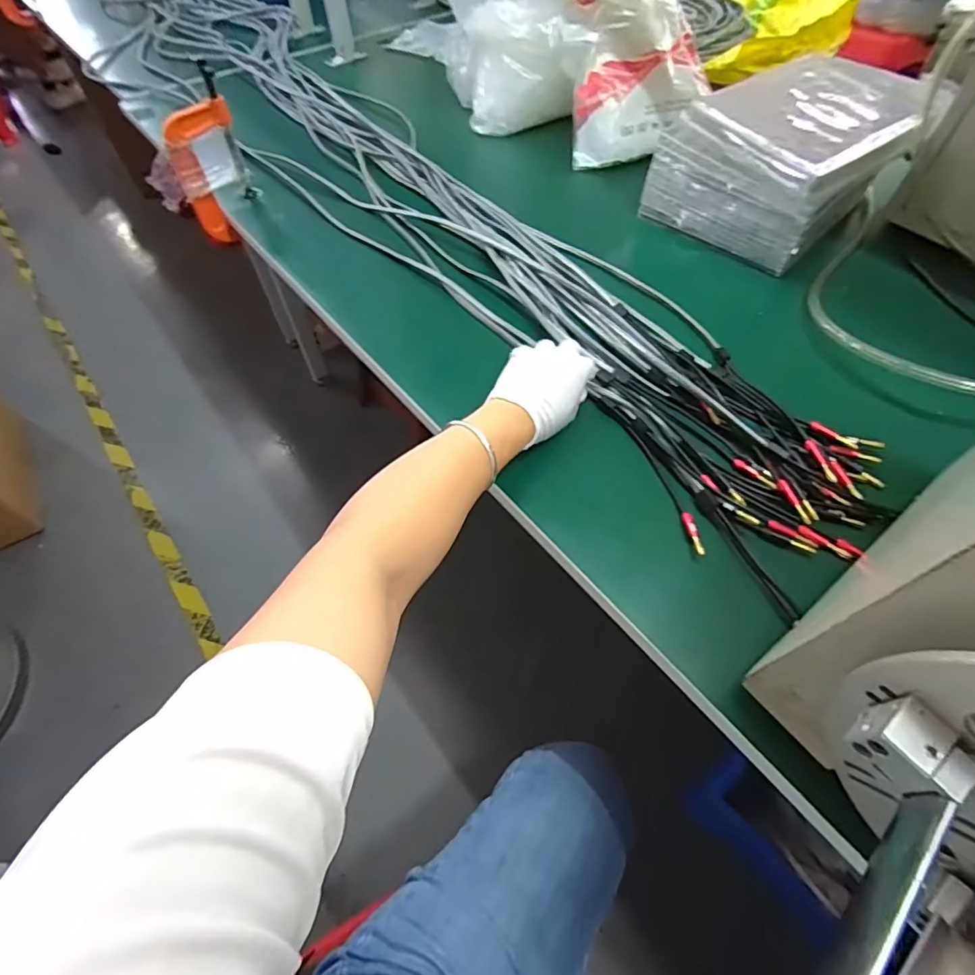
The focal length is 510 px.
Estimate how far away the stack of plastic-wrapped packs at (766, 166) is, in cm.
67.0
